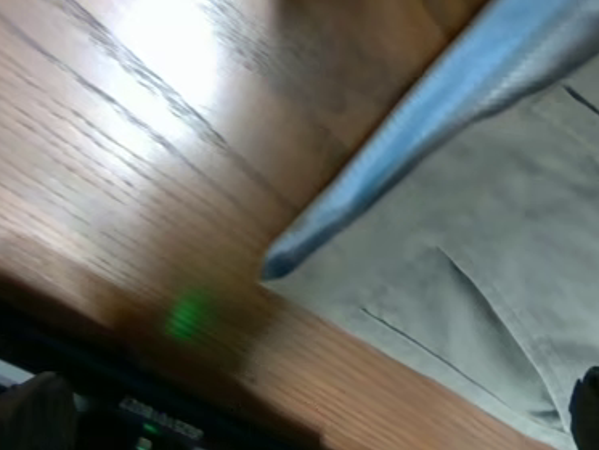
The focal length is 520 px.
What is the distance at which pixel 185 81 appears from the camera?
16.8 centimetres

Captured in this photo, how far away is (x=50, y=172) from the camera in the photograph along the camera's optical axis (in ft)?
0.64

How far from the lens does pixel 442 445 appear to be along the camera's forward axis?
1.009 ft

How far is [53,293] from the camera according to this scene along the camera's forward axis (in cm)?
23.6

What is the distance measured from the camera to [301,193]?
0.640 ft

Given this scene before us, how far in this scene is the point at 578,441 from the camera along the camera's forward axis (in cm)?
9.3

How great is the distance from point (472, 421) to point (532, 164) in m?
0.17

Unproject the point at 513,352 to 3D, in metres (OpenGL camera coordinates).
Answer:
(0.104, -0.062, -0.250)

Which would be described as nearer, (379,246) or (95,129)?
(95,129)

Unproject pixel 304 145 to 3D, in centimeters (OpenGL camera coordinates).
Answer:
(0.2, 2.8, -18.1)

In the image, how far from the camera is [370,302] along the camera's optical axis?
0.23 m

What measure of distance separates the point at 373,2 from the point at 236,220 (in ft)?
0.31

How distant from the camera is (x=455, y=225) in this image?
201mm

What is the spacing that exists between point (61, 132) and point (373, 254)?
4.89 inches

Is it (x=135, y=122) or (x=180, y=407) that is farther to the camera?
(x=180, y=407)

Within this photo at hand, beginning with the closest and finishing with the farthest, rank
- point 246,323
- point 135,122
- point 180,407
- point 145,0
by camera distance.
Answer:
point 145,0 → point 135,122 → point 246,323 → point 180,407

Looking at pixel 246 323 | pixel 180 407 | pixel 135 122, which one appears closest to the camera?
pixel 135 122

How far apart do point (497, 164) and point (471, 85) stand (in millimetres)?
33

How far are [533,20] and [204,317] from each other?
17.8cm

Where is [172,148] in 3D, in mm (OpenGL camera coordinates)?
(-44, 27, -185)

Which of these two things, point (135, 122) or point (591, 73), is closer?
point (591, 73)

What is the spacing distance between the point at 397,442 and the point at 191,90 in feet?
0.78

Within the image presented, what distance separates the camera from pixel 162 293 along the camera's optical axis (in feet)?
0.76
